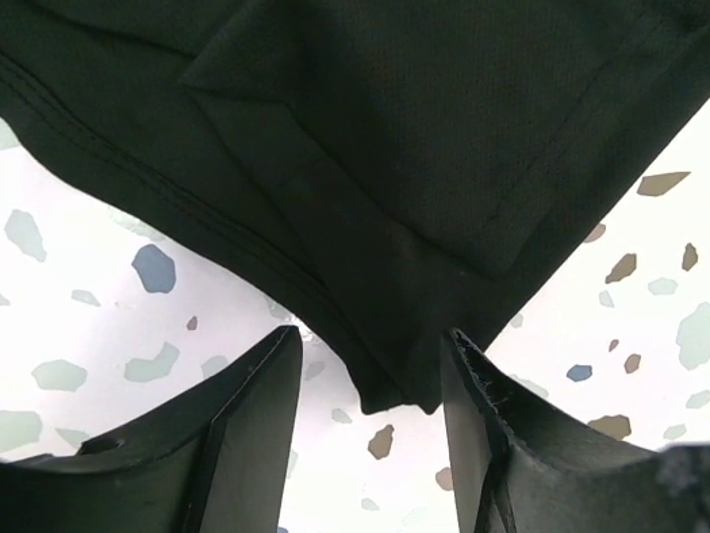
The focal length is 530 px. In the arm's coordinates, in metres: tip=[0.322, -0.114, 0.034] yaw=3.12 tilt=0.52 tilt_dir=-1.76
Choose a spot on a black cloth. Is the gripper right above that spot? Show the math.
Black cloth: at (384, 118)
Going straight down, the gripper lands at: (366, 317)
Offset right in the picture ≈ 0.005 m
Offset up in the picture ≈ 0.059 m
Picture right, in the arm's axes = (cos(yaw), sin(yaw)) = (cos(3.12), sin(3.12)) = (-1.000, 0.022)
Picture up, in the arm's axes = (-sin(yaw), cos(yaw)) = (-0.022, -1.000)
Move = offset right × picture right + offset up × picture up = 0.005 × (-1.000, 0.022) + 0.059 × (-0.022, -1.000) = (-0.006, -0.059) m
Target = tip + move = (0.322, -0.114) + (-0.006, -0.059) = (0.316, -0.173) m
Distance to move = √((-0.006)² + (-0.059)²) = 0.059 m
Lined up (within 0.02 m)? 0.059 ≥ 0.02, so no
